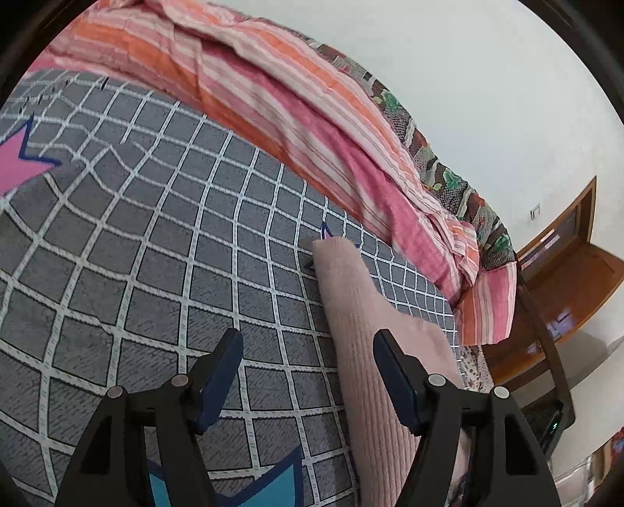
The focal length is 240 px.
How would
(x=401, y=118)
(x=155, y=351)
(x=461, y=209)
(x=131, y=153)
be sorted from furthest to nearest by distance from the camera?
(x=461, y=209) > (x=401, y=118) > (x=131, y=153) > (x=155, y=351)

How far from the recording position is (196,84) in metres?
0.239

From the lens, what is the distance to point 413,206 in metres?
0.447

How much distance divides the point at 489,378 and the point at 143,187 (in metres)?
0.942

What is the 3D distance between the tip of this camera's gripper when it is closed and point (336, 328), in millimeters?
101

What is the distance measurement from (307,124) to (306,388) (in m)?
0.345

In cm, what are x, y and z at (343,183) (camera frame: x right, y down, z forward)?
(5.9, -15.0, 38.4)

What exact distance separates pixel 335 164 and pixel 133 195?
300 mm

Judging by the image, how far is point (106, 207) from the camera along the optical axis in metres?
0.138

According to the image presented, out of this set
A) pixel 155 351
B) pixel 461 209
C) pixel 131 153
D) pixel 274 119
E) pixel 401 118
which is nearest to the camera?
pixel 155 351

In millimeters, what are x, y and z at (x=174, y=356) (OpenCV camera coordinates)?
(-82, 52, 124)

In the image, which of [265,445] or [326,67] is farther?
[326,67]

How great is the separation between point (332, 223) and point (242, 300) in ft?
0.689

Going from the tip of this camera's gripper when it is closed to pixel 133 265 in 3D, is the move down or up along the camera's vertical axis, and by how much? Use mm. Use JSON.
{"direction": "up", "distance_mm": 39}

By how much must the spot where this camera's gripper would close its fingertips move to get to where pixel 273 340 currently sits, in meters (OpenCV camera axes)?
(-0.029, 0.023, 0.063)

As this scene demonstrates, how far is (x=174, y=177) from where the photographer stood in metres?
0.215

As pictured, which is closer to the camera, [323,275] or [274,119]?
[323,275]

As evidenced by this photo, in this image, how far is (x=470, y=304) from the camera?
56.4 cm

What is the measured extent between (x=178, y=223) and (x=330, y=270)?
0.538ft

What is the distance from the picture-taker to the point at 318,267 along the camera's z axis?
27.7 centimetres

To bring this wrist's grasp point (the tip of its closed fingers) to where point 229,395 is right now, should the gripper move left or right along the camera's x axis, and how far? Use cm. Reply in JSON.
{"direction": "left", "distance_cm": 5.0}

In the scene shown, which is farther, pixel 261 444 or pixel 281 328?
pixel 281 328

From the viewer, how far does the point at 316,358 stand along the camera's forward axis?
0.214 meters

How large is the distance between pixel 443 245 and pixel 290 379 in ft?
1.615

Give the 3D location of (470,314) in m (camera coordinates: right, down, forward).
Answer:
(0.450, 0.120, 0.551)

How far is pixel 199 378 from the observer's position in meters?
0.075

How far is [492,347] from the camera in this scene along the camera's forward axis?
0.644 m
